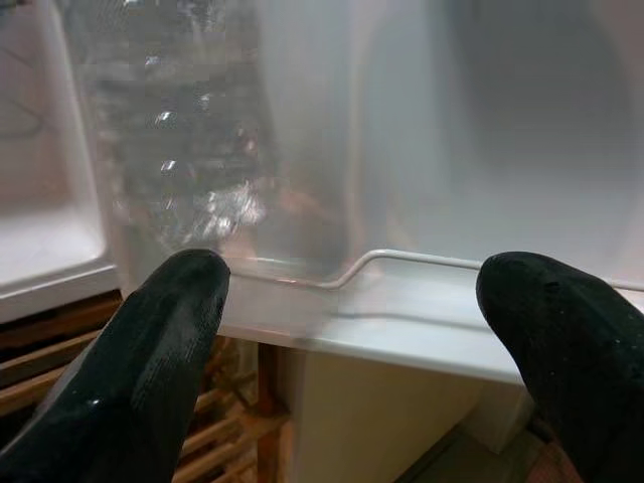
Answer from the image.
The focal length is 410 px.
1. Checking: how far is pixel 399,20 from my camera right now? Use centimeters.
Approximately 19 centimeters.
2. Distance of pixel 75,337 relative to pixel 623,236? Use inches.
The distance is about 15 inches.
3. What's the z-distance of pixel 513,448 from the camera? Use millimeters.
It's about 889 millimeters away.
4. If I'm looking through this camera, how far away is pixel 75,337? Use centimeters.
Pixel 75,337 sits about 34 centimeters away.
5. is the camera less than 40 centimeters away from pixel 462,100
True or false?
true
